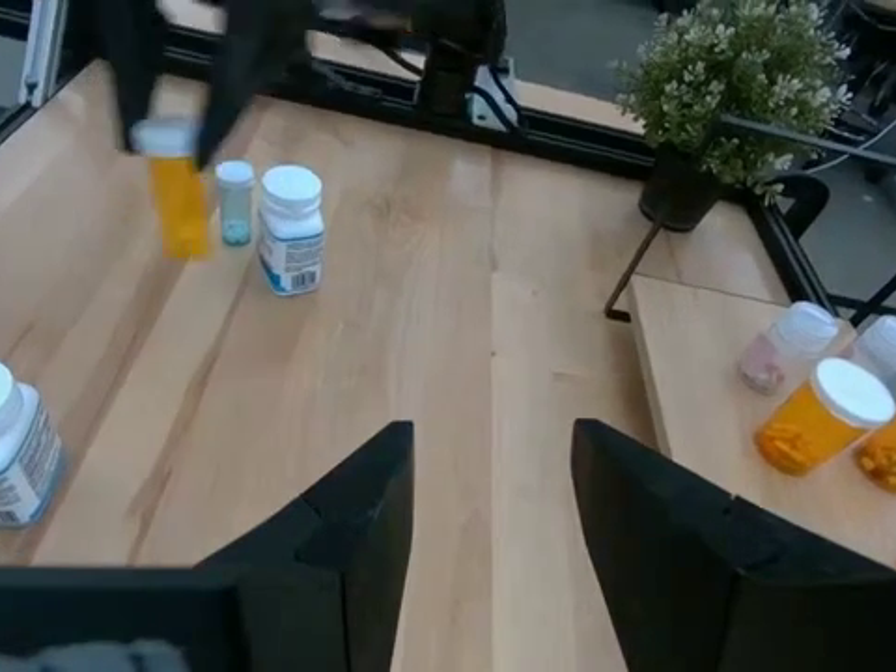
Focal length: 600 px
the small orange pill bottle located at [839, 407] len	3.0 inches
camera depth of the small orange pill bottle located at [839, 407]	12.9 inches
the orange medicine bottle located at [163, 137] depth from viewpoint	10.0 inches
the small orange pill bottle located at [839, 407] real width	1.7 inches
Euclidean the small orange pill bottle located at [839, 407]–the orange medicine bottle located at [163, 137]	14.4 inches
